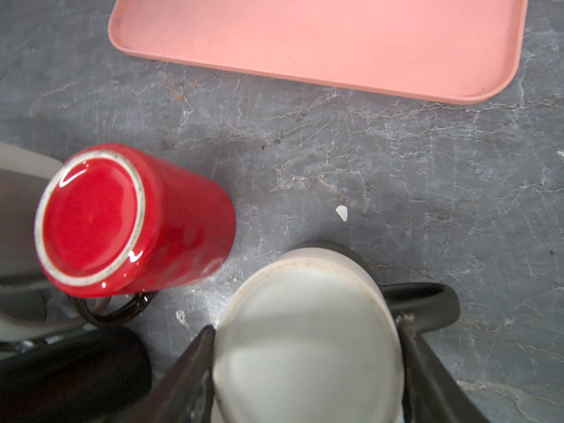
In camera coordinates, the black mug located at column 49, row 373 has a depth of 146 millimetres.
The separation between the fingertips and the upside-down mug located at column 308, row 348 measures 15 millimetres.
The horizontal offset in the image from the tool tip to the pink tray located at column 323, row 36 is 20 millimetres right.
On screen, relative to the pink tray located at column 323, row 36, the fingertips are lower.
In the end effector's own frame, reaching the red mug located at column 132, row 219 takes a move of 89 millimetres left, 24 millimetres up and 47 millimetres forward.
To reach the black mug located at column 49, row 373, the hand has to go left.
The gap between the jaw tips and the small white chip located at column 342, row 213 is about 112 millimetres.
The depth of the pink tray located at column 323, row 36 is 218 millimetres.
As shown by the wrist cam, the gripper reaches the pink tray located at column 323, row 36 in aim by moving up.
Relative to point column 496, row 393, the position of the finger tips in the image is higher.
